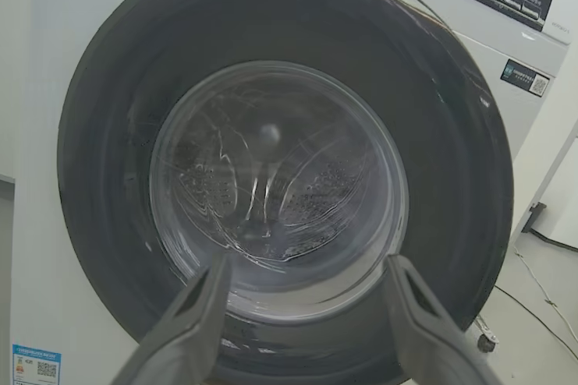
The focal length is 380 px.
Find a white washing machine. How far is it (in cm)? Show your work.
Pixel: (275, 70)
Edge pixels: (19, 150), (511, 193)
Size in pixels = sqrt((511 - 19)**2 + (193 - 150)**2) = 494 px
Actual size ~ 51.5 cm
Distance = focal length * actual size / size in pixels = 380 * 51.5 / 494 = 39.6 cm
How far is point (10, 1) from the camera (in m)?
0.845
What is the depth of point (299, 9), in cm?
33.2
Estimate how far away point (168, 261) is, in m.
0.473
